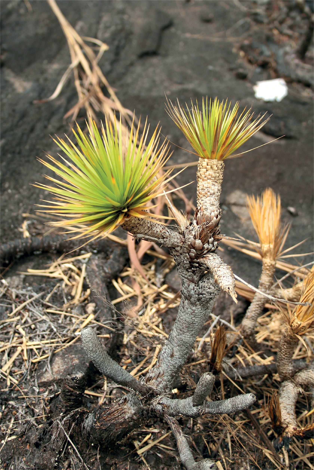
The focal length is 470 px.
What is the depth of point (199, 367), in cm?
82.9
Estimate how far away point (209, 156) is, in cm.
67.7
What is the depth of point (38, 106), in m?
1.258
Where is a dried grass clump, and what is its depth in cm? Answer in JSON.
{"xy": [268, 223], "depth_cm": 85.9}
